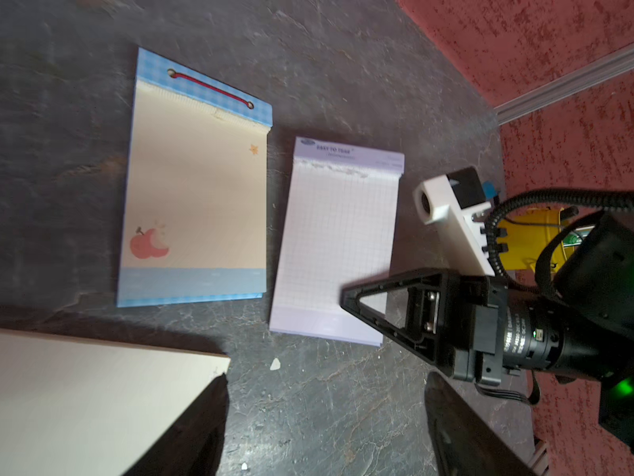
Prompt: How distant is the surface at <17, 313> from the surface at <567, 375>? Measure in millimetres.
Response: It's about 345 mm.

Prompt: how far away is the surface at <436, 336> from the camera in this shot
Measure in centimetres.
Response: I'd say 19 cm.

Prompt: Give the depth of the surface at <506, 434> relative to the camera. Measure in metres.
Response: Roughly 0.45 m from the viewpoint.

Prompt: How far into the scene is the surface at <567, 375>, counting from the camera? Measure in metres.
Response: Maybe 0.19 m.

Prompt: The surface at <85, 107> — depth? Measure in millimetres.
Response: Approximately 164 mm.

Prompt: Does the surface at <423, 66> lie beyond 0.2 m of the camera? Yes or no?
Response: yes

